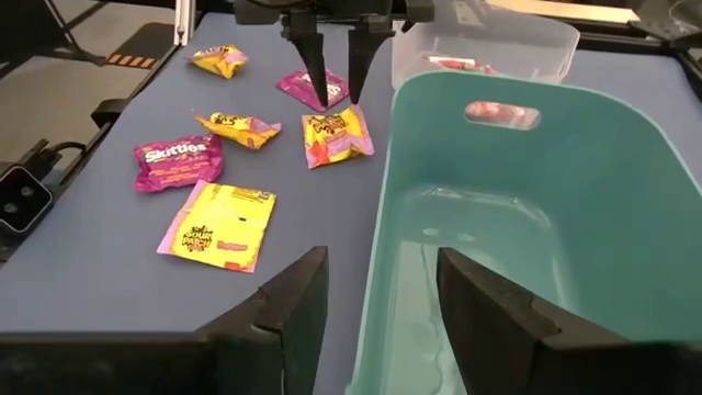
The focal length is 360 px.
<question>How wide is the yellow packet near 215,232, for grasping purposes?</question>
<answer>Approximately 3.1 inches.</answer>
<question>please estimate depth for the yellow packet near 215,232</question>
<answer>About 11.8 inches.</answer>
